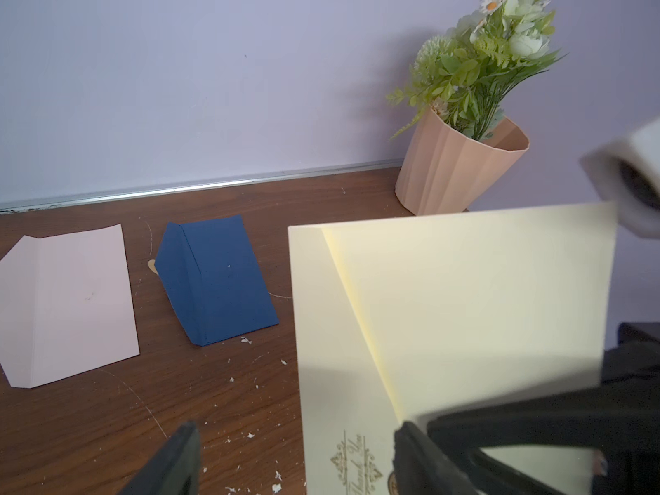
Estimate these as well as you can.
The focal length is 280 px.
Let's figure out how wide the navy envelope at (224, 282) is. 14 centimetres
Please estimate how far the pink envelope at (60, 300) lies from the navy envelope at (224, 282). 21 centimetres
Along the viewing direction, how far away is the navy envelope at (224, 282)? 43 centimetres
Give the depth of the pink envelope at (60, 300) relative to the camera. 37 centimetres
